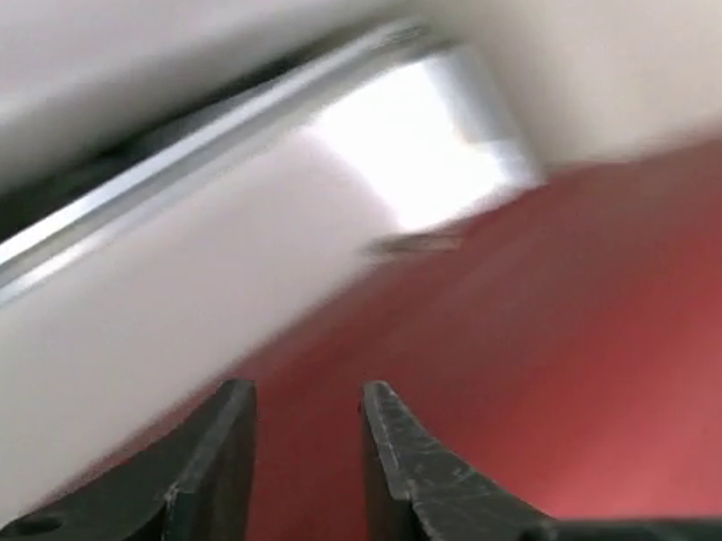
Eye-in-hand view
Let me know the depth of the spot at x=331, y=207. 0.409 metres
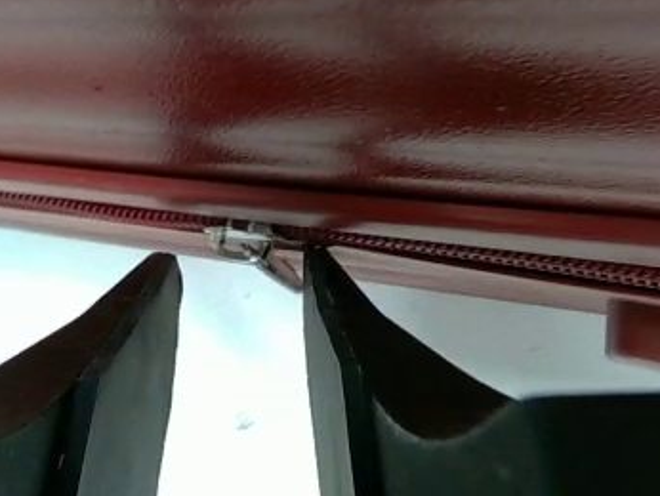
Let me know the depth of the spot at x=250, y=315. 0.266 metres
